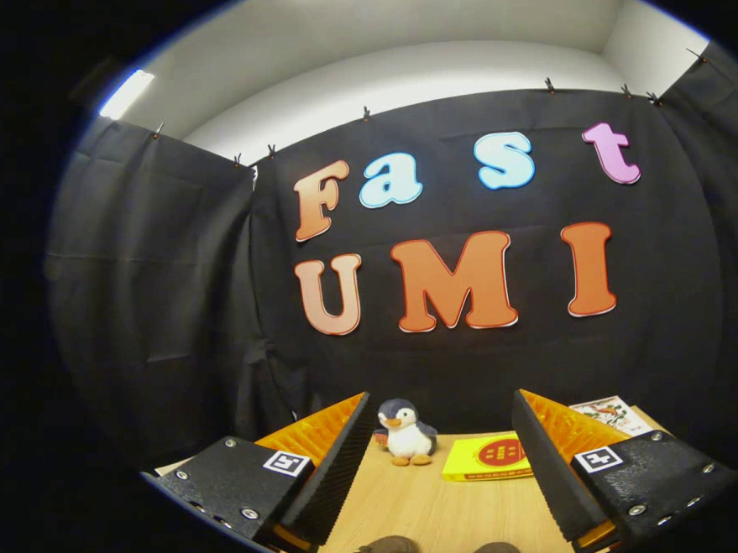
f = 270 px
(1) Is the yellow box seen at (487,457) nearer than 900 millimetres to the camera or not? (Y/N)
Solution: Y.
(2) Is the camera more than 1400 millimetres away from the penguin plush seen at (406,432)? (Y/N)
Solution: N.
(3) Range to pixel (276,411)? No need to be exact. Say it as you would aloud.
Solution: One thousand one hundred thirty-eight millimetres.
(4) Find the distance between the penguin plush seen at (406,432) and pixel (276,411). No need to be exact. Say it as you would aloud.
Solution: Eight hundred one millimetres.
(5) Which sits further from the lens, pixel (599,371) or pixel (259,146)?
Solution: Pixel (259,146).
